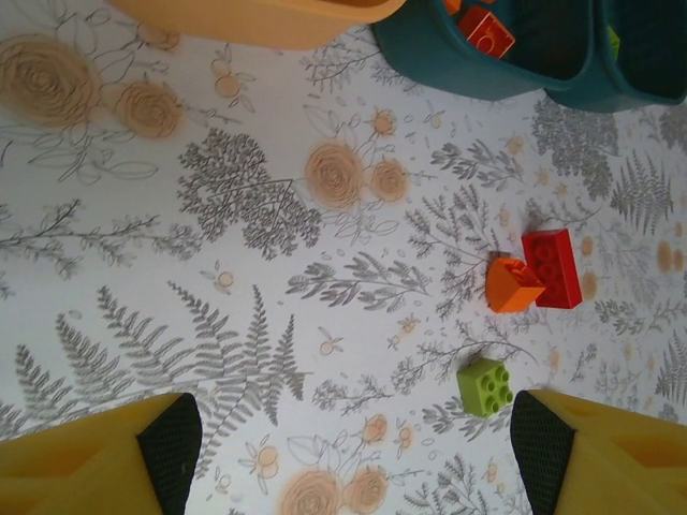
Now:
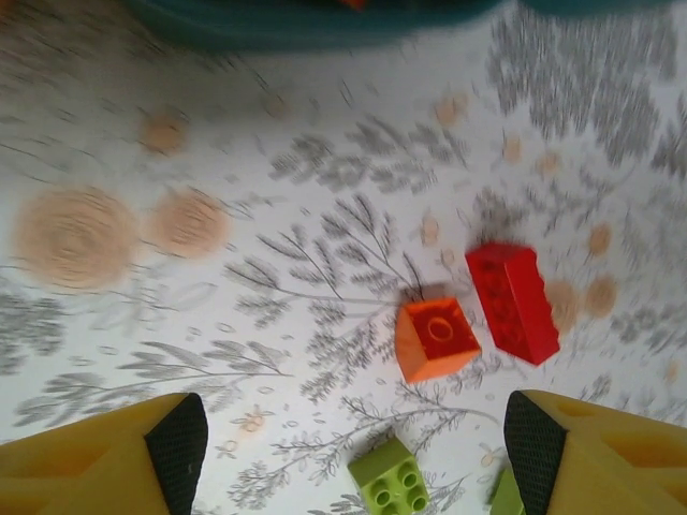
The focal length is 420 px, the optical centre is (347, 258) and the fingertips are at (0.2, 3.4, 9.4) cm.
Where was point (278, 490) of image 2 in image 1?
[418, 383]
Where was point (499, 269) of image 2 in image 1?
[549, 242]
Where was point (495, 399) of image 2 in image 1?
[536, 344]
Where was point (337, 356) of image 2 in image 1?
[456, 289]
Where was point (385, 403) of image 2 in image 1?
[478, 331]
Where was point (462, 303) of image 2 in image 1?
[525, 264]
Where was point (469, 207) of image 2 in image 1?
[523, 207]
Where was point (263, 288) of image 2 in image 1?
[422, 232]
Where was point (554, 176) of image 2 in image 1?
[564, 199]
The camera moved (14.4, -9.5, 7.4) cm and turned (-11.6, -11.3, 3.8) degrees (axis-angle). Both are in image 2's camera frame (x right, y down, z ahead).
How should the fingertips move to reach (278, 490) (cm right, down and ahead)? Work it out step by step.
In image 1: (418, 383)
Lens distortion: small
Corrected for the turn = (418, 383) rotated by (11.6, 11.3, -3.8) degrees = (509, 291)
Shift in x = 509 − 278 = 231 px
Pixels from centre = 509 − 347 = 162 px
Depth = (focal length × move right − pixels from centre × move ahead) / shift = (420 × 14.4 − 162 × 7.4) / 231 = (6048 − 1198.8) / 231 = 4849.2 / 231 = 21.0 cm
Right of the camera ≈ -3.5 cm
Down from the camera ≈ 11.8 cm
Offset = (right, down, depth) − fingertips = (-3.5, 11.8, 21.0) − (0.2, 3.4, 9.4) = (-3.7, 8.4, 11.6) cm
Would the fingertips close on that exact spot? no
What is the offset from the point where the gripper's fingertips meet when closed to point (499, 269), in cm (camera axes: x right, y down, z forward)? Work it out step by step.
In image 1: (549, 242)
Lens distortion: small
Corrected for the turn = (549, 242) rotated by (11.6, 11.3, -3.8) degrees = (668, 128)
Shift in x = 668 − 499 = 169 px
Pixels from centre = 668 − 347 = 321 px
Depth = (focal length × move right − pixels from centre × move ahead) / shift = (420 × 14.4 − 321 × 7.4) / 169 = (6048 − 2375.4) / 169 = 3672.6 / 169 = 21.7 cm
Right of the camera = (x − centre x) × depth / focal length = (499 − 347) × 21.7 / 420 = 7.9 cm
Down from the camera = (y − centre y) × depth / focal length = (269 − 258) × 21.7 / 420 = 0.6 cm
Offset = (right, down, depth) − fingertips = (7.9, 0.6, 21.7) − (0.2, 3.4, 9.4) = (7.7, -2.8, 12.3) cm
Would the fingertips close on that exact spot? no
